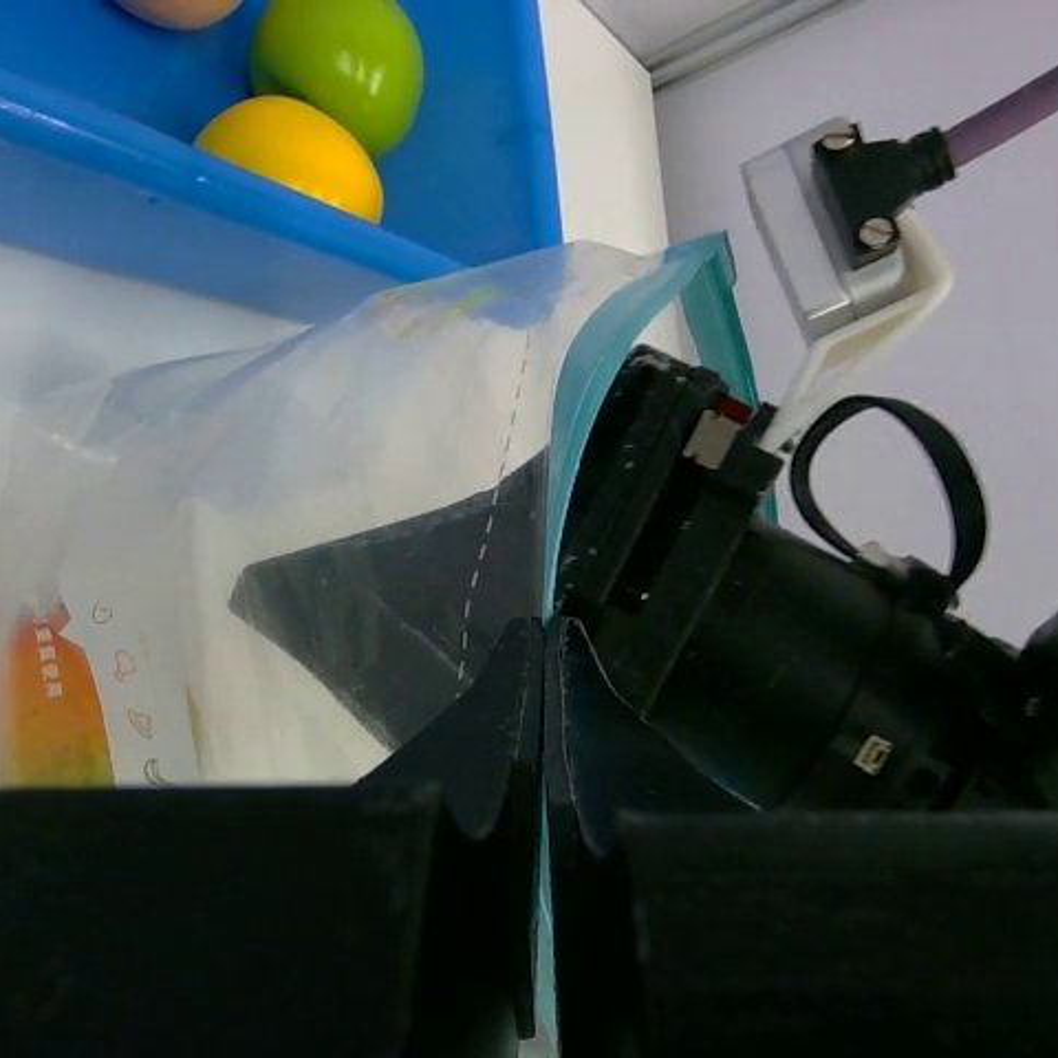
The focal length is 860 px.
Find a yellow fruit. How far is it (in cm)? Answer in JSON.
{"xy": [278, 137], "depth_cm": 34.1}
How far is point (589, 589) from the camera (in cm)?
16.8
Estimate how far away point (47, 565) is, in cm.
30.9
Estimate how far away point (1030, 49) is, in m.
0.683
